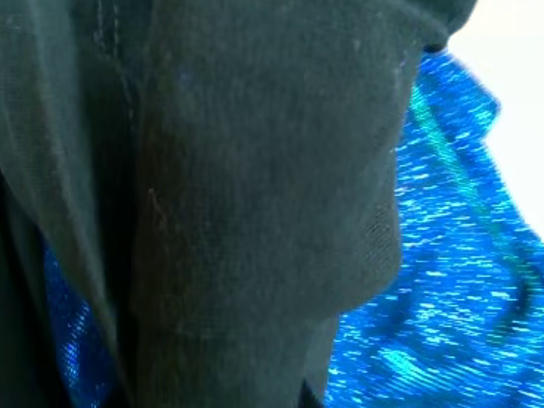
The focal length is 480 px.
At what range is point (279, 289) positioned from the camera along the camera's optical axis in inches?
2.87

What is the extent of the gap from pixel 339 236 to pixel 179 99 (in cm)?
3.4

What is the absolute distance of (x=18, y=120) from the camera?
10.2 cm

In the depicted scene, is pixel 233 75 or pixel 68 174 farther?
pixel 68 174

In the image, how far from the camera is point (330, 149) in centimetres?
7.8

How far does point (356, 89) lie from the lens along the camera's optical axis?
80 millimetres

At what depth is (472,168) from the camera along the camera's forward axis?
0.531 feet

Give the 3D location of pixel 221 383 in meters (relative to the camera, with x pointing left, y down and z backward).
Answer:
(0.007, 0.025, -0.067)

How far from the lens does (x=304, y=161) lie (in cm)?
7.6

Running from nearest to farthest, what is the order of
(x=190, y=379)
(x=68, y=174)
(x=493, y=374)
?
1. (x=190, y=379)
2. (x=68, y=174)
3. (x=493, y=374)

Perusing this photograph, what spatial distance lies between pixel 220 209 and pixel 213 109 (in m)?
0.015

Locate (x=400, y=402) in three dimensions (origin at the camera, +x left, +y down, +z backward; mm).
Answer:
(-38, 59, -151)

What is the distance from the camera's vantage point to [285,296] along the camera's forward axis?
0.241 feet

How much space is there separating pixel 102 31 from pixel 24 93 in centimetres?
2.4

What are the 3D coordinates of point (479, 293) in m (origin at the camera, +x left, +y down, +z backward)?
(-0.062, 0.027, -0.154)

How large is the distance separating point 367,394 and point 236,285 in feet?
0.320

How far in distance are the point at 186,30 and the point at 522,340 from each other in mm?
138

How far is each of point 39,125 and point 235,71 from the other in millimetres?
53

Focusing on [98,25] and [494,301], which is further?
[494,301]

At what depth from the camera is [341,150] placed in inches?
3.11

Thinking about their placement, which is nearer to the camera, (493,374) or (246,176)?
(246,176)

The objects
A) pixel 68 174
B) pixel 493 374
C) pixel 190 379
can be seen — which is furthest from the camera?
pixel 493 374

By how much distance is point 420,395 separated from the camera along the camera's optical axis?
0.152 m
